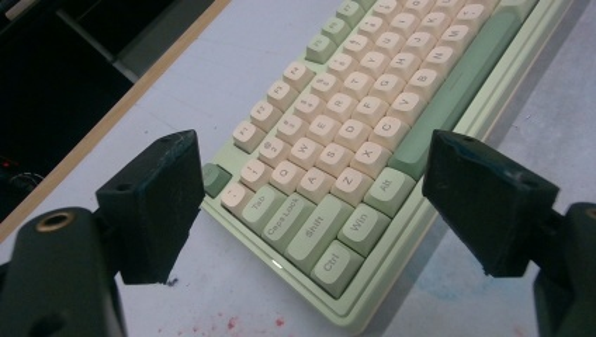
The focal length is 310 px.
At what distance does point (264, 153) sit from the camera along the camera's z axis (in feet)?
0.63

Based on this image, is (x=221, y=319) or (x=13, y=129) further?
(x=13, y=129)

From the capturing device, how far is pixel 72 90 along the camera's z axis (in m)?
1.39

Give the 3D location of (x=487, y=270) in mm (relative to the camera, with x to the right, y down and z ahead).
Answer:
(49, 27, 79)

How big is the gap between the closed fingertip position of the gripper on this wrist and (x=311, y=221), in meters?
0.06

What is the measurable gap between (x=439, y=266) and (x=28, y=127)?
178.2cm

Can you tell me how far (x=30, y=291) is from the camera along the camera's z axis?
0.05 metres

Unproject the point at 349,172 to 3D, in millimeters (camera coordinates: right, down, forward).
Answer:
(27, 2, 164)

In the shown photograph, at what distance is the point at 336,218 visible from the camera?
0.15 m

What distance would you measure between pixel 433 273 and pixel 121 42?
1678mm

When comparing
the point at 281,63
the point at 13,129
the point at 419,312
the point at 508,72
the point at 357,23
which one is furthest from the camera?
the point at 13,129

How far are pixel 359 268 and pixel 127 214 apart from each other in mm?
108

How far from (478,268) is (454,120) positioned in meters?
0.08

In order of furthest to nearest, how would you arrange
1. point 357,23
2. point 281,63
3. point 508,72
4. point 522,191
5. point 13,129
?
point 13,129
point 281,63
point 357,23
point 508,72
point 522,191

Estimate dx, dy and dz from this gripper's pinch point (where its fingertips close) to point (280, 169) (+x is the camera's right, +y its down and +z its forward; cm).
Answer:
(-1.5, 0.5, 7.6)

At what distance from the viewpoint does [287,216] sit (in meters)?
0.17

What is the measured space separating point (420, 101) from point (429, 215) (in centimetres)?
6.3

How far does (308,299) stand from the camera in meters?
0.15

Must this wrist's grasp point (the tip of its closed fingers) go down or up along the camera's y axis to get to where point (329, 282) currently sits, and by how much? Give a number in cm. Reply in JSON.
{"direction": "down", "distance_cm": 5.7}

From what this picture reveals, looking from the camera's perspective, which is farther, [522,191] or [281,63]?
[281,63]

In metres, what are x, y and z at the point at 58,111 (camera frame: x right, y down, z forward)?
(-1.107, -0.265, 1.395)

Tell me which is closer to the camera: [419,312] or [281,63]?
[419,312]

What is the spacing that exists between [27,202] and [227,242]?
366 millimetres

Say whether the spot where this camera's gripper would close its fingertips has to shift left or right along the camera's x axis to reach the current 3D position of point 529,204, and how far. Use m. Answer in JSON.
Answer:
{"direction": "right", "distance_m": 0.048}

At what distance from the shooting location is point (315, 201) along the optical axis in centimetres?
16.9

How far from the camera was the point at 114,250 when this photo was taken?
70 mm

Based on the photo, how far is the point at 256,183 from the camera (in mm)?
185
